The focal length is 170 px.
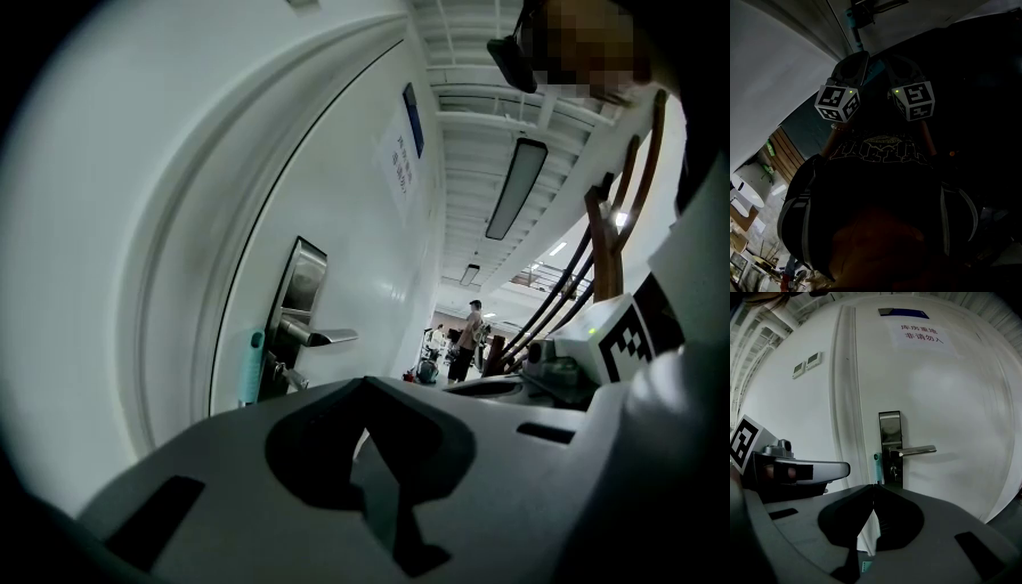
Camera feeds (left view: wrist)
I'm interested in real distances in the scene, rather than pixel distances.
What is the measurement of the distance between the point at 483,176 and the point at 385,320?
172.9 centimetres

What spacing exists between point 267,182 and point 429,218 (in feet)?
3.640

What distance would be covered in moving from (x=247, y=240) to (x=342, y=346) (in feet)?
1.090

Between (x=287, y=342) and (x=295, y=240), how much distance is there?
15.0 centimetres

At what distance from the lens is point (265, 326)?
0.218m

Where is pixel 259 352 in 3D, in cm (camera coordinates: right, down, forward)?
(-14.2, 8.1, 20.6)

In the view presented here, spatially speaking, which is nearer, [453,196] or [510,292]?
[453,196]

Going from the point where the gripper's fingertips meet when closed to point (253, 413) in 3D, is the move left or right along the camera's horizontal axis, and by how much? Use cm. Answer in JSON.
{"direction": "left", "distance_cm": 5.4}

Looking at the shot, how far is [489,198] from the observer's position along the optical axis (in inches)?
59.65

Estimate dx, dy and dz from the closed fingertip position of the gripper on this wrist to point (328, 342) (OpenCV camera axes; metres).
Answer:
(-0.061, 0.021, 0.139)

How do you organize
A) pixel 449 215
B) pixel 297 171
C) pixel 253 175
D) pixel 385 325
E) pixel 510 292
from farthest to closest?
pixel 510 292
pixel 449 215
pixel 385 325
pixel 297 171
pixel 253 175

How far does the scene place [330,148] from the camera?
0.743ft

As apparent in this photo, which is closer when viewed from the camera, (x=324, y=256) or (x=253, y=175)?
(x=253, y=175)

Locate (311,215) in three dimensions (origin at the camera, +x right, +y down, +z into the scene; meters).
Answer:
(-0.080, -0.115, 0.239)

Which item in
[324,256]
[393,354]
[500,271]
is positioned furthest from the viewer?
[500,271]

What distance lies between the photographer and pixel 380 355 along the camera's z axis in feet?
2.549

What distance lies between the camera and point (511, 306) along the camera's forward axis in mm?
4646

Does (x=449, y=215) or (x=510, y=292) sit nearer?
(x=449, y=215)

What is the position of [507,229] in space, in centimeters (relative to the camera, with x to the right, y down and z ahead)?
(146.1, -63.7, 141.4)

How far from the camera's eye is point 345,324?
0.412 m

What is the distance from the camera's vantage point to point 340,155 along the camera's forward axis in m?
0.249

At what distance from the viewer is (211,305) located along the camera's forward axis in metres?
0.148

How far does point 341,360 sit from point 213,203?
1.392ft

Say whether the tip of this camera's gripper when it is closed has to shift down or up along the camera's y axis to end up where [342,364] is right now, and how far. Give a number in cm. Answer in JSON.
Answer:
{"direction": "down", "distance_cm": 14.7}

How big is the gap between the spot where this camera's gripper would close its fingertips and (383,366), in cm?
87.0

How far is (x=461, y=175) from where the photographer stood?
55.44 inches

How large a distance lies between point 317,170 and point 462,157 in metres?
1.699
